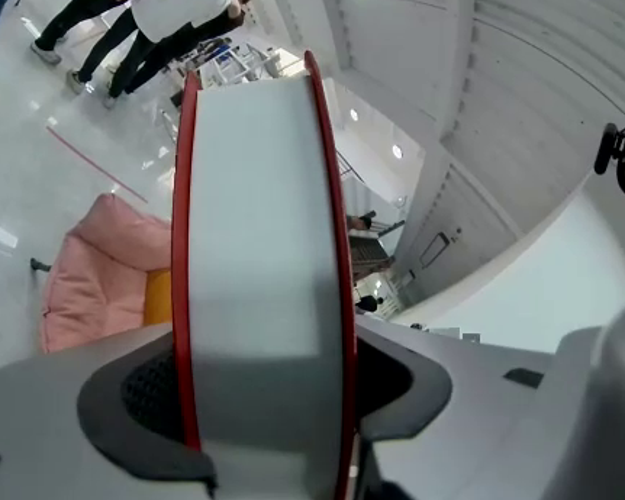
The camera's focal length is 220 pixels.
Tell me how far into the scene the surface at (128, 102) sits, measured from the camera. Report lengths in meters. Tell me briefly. It's about 1.42 m away.
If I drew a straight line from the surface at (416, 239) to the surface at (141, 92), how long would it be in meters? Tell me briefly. Around 5.18 m.
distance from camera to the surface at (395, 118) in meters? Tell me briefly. 2.40 m.
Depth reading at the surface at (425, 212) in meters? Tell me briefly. Roughly 3.39 m.
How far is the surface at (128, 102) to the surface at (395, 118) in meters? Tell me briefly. Around 3.12 m.
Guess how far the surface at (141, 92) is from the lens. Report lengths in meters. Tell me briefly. 1.71 m from the camera.
